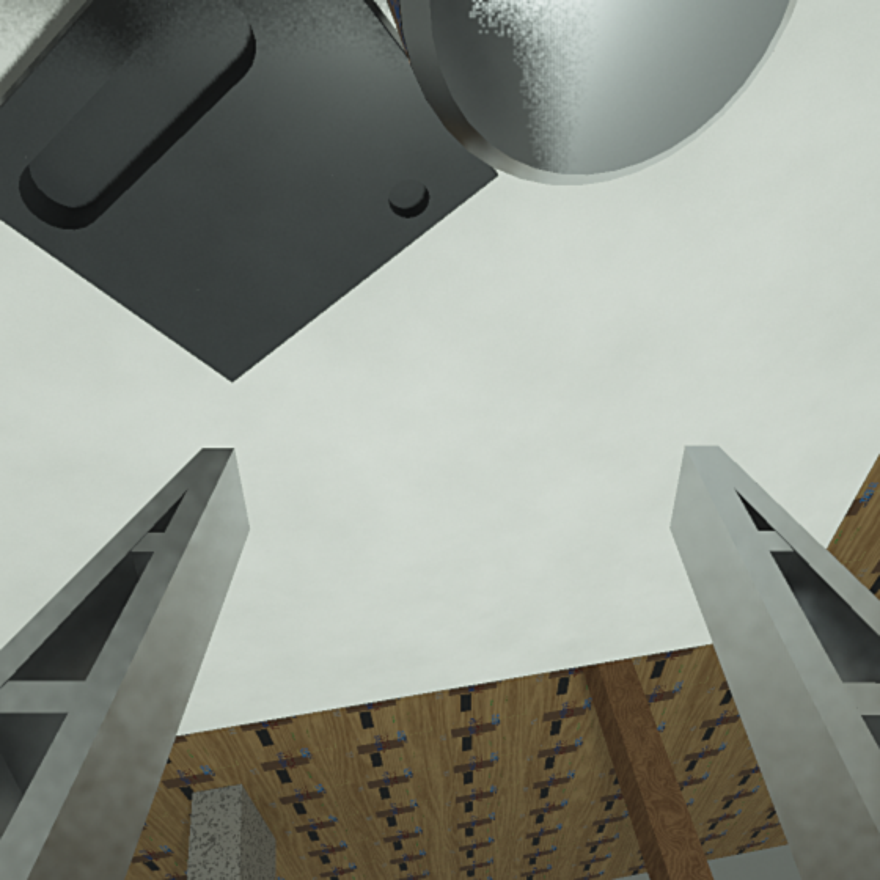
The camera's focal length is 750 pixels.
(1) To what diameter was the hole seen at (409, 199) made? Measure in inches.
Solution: 0.5
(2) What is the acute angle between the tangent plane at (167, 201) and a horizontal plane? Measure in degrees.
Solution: 0
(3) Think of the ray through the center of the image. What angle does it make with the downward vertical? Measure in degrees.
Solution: 46
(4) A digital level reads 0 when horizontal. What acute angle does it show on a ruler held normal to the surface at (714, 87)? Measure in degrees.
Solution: 90
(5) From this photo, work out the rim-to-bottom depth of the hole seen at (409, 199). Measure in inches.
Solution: 0.3
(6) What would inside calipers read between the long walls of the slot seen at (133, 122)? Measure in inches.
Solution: 0.9
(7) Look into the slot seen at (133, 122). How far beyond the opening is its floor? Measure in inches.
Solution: 0.6
